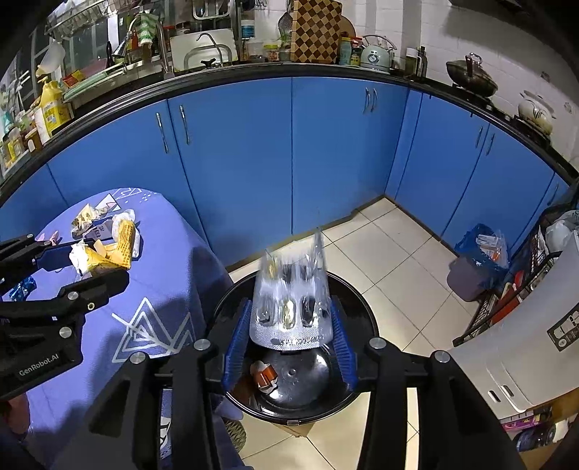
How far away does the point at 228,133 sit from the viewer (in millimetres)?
552

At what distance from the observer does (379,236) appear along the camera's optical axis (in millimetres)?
1090

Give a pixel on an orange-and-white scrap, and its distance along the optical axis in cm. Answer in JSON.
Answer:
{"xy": [266, 376], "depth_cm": 39.3}

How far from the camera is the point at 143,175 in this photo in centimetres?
47.6

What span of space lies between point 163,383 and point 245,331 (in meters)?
0.05

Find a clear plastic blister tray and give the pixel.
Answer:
[291, 307]

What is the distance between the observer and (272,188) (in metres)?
0.78

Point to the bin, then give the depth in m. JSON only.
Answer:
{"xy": [366, 311], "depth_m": 0.265}

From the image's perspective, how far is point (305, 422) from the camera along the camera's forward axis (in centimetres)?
17.2

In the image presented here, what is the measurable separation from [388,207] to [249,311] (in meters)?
1.34

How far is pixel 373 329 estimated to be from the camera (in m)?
0.25

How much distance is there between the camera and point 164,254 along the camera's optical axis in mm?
246

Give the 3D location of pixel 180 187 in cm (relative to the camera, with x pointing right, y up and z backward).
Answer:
(-31.4, 16.5, -57.1)

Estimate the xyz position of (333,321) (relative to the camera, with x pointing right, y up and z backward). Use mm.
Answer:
(22, -38, -104)

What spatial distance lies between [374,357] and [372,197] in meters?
1.27

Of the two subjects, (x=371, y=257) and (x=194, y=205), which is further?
(x=371, y=257)

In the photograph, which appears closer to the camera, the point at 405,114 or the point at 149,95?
the point at 149,95

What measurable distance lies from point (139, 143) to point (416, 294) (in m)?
1.13

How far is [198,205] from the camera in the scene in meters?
0.65

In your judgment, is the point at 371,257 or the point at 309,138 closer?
the point at 309,138
